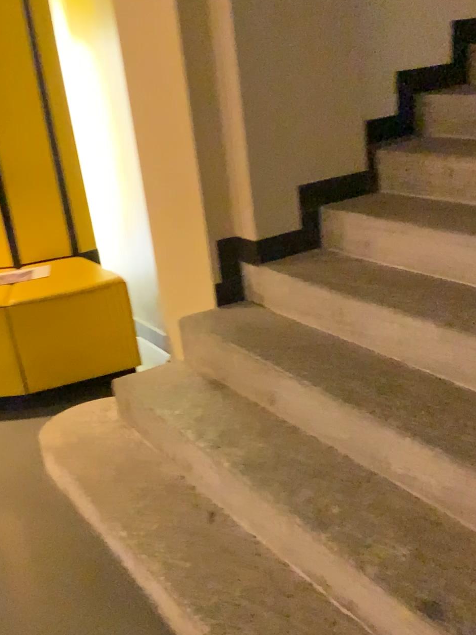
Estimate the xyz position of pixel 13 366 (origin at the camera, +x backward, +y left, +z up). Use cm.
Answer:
(-353, 98, -21)

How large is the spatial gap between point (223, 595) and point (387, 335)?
3.05 ft

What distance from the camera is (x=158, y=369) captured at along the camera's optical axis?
300 cm

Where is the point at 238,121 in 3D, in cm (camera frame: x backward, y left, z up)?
(-291, 0, 69)

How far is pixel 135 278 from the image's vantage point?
3928 mm

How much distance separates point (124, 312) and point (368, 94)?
139cm

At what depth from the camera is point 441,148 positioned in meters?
3.09

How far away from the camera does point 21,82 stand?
149 inches

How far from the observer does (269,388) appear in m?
2.53

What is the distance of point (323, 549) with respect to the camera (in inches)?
73.7

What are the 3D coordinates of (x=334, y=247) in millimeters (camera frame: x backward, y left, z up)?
(-3053, -360, 260)

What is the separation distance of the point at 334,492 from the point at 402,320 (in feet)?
1.93

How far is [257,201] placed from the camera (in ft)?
9.86

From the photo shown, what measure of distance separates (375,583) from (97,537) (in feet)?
3.50

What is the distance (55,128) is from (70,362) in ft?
3.73

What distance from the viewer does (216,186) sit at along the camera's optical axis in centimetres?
303

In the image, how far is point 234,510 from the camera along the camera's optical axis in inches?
88.2

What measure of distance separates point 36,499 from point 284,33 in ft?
6.06
